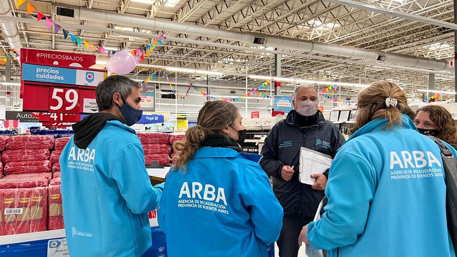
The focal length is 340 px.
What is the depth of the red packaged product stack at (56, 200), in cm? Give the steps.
Endpoints: (55, 177), (55, 229)
True size: about 33.6 cm
Size in the image = 229 - 177 = 52 px
Distance = focal length * true size / size in the image = 340 * 33.6 / 52 = 219.7 cm
